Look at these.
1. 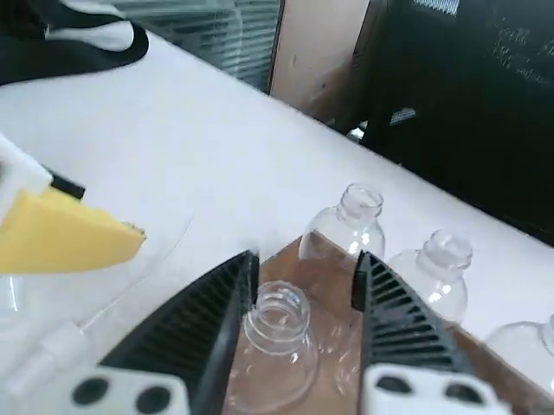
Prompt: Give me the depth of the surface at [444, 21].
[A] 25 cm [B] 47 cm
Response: [B] 47 cm

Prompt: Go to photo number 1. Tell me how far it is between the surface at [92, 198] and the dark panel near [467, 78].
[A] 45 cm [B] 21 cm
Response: [A] 45 cm

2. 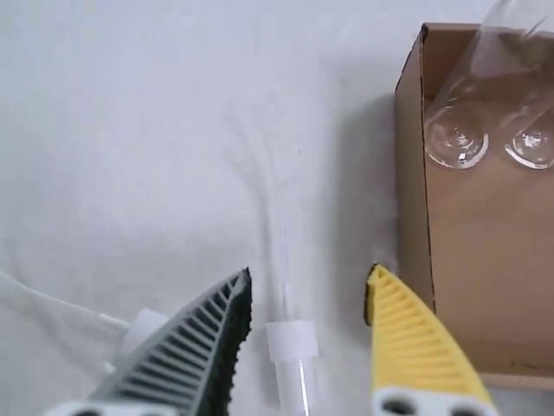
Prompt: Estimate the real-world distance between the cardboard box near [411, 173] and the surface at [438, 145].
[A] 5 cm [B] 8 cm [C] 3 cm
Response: [A] 5 cm

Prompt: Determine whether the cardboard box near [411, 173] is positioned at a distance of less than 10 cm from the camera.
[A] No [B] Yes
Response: [A] No

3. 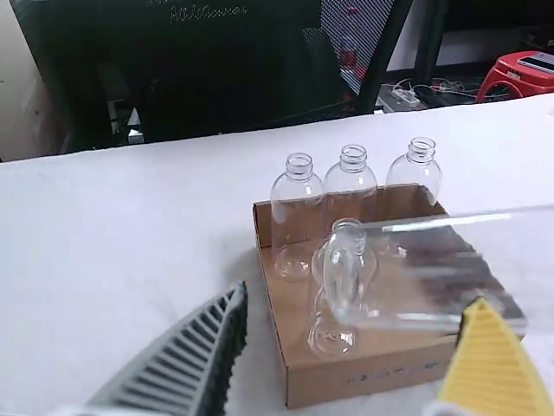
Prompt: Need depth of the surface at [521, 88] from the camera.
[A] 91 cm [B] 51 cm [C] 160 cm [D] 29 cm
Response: [C] 160 cm

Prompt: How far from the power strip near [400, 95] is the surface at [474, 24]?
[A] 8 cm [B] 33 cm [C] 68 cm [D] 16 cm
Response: [C] 68 cm

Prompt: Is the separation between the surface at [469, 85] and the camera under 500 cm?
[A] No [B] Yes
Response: [B] Yes

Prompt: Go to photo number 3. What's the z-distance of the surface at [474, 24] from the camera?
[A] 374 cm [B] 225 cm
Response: [B] 225 cm

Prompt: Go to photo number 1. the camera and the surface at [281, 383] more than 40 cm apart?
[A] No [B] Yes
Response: [A] No

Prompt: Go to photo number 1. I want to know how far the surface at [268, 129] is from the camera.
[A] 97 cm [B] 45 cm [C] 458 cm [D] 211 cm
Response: [B] 45 cm

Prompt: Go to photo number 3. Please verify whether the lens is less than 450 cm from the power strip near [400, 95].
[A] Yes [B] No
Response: [A] Yes

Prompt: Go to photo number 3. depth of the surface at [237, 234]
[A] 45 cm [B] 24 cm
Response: [A] 45 cm

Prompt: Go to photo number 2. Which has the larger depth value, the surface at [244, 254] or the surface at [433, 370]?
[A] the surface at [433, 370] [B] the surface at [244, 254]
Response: [B] the surface at [244, 254]

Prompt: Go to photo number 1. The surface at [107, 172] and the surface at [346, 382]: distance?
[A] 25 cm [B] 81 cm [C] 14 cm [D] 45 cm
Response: [A] 25 cm

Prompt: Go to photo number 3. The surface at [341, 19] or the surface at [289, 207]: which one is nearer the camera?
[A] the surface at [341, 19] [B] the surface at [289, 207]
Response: [B] the surface at [289, 207]

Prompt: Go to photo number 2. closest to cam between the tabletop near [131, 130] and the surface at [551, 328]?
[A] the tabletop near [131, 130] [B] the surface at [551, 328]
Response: [B] the surface at [551, 328]

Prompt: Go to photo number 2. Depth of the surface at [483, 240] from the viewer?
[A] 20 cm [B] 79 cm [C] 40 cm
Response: [A] 20 cm

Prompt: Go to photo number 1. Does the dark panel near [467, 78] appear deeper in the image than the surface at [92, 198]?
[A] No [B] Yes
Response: [B] Yes

